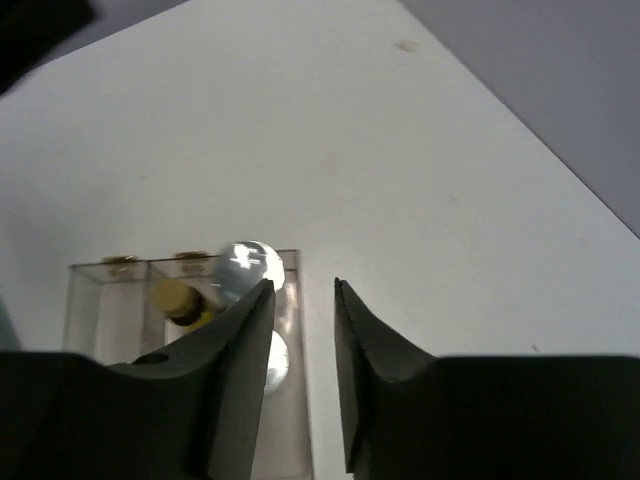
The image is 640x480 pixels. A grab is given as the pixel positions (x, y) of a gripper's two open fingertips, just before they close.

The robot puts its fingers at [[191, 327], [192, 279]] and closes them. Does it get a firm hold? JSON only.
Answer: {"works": true}

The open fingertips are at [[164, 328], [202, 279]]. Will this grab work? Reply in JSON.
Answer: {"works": true}

